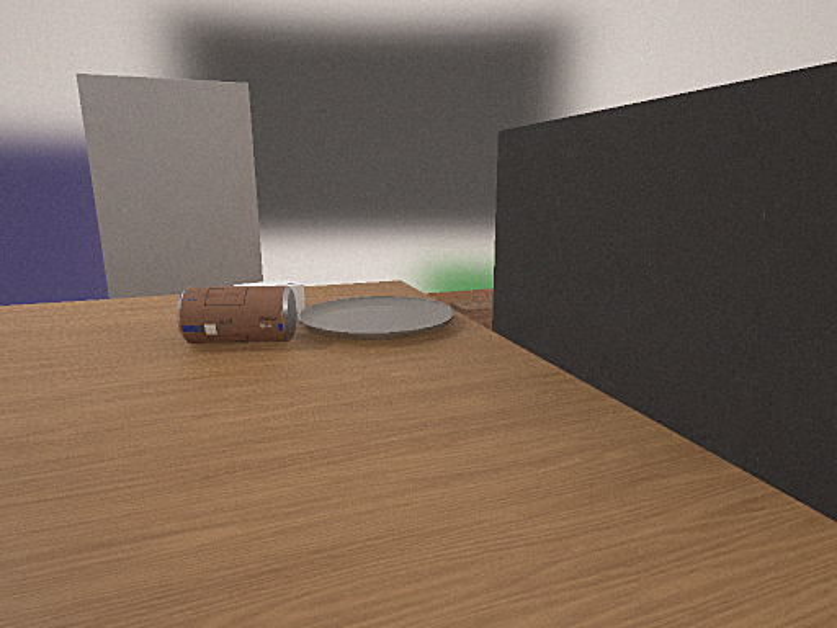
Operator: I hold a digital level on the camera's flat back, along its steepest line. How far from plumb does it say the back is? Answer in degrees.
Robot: 14 degrees.
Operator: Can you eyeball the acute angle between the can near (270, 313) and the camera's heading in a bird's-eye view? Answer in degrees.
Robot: 87 degrees.
